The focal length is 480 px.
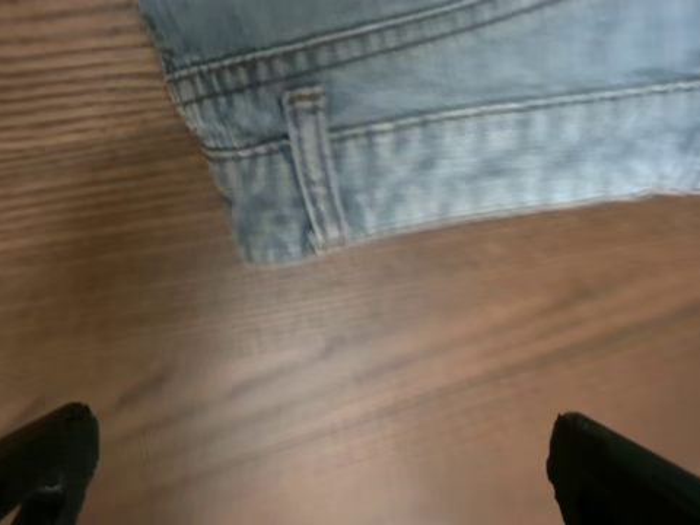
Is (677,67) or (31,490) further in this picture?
(677,67)

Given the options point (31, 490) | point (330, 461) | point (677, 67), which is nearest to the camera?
point (31, 490)

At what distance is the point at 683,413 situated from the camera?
24.0cm

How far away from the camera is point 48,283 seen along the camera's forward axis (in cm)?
16.6

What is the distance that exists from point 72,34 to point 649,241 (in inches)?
8.80

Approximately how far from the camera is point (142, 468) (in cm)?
20.3

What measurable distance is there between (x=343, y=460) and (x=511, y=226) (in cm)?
12.8

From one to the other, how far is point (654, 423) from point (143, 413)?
242mm

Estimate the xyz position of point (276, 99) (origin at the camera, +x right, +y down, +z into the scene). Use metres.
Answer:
(-0.023, -0.050, 0.146)

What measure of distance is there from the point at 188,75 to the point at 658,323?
21.8 cm

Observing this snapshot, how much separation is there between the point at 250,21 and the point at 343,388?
0.470 ft

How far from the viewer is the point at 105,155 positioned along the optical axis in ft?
0.50

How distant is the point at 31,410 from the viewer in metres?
0.18

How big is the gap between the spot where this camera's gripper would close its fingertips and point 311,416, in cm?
11.6

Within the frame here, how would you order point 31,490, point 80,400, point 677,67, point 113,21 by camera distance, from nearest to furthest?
point 31,490, point 113,21, point 677,67, point 80,400

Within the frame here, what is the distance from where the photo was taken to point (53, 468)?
0.08m

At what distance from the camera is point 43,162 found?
0.493ft

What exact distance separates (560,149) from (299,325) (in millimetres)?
114

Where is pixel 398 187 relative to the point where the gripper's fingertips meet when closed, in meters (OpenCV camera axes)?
(0.022, -0.059, 0.066)

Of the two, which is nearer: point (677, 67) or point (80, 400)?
point (677, 67)

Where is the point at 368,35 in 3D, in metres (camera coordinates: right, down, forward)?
(0.005, -0.069, 0.145)

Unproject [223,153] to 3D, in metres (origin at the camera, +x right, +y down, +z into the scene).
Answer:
(-0.041, -0.035, 0.152)

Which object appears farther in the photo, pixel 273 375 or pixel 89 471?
pixel 273 375

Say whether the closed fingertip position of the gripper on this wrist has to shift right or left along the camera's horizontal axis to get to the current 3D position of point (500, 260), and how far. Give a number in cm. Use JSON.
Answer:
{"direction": "right", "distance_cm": 6.5}

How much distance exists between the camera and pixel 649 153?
0.558 ft

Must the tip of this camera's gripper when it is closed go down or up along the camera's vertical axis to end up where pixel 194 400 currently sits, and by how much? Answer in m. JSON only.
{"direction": "down", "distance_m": 0.023}

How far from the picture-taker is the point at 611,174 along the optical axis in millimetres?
171
